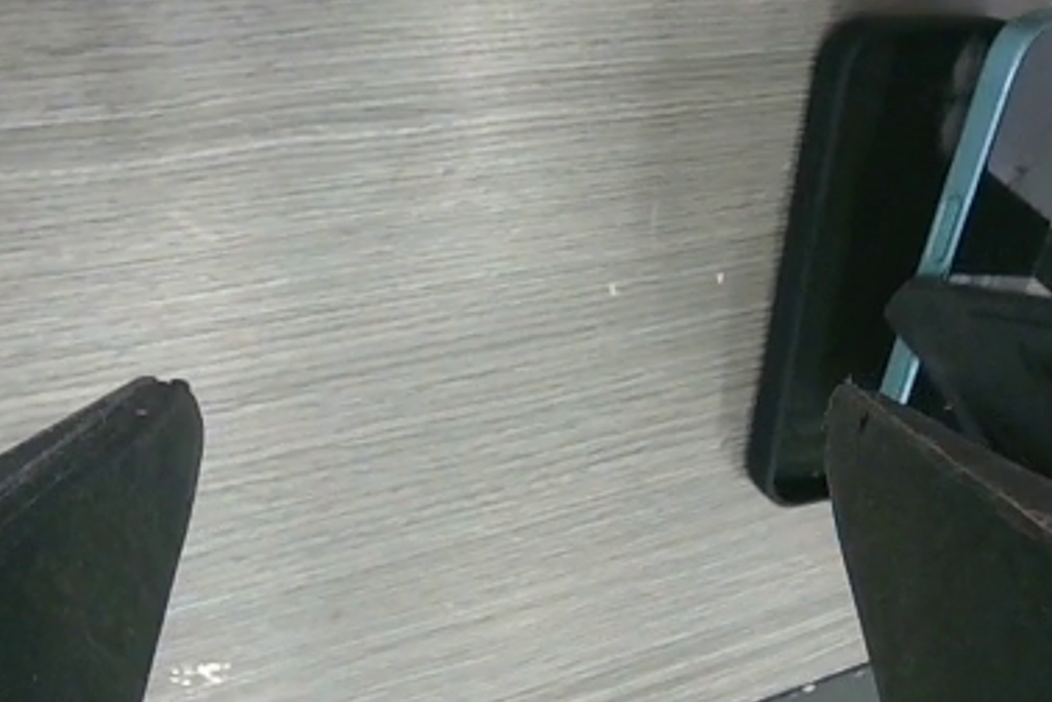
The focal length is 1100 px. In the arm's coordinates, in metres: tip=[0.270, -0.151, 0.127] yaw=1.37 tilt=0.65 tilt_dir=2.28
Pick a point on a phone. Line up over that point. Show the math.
Phone: pixel (1047, 65)
Where the gripper would land: (298, 178)
Gap right in the image ≈ 0.167 m
Gap up in the image ≈ 0.023 m
Image right, in the arm's axes = (cos(yaw), sin(yaw)) = (cos(1.37), sin(1.37)) = (0.199, 0.980)
Image up, in the arm's axes = (-sin(yaw), cos(yaw)) = (-0.980, 0.199)
Move = gap right × image right + gap up × image up = 0.167 × (0.199, 0.980) + 0.023 × (-0.980, 0.199) = (0.011, 0.168) m
New position = tip + move = (0.270, -0.151) + (0.011, 0.168) = (0.281, 0.017) m
Distance to move = √(0.011² + 0.168²) = 0.168 m
Lined up to begin with (within 0.02 m)? 0.168 ≥ 0.02, so no
